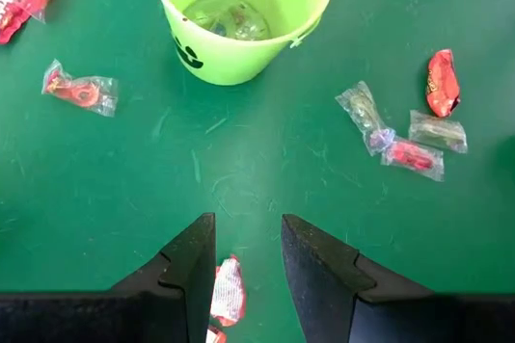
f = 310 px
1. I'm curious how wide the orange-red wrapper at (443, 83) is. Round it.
Maybe 3 cm.
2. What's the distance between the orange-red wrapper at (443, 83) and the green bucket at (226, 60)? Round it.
approx 27 cm
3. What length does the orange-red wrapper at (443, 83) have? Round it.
I'd put the orange-red wrapper at (443, 83) at 8 cm.
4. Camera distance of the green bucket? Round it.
Estimated at 26 cm.
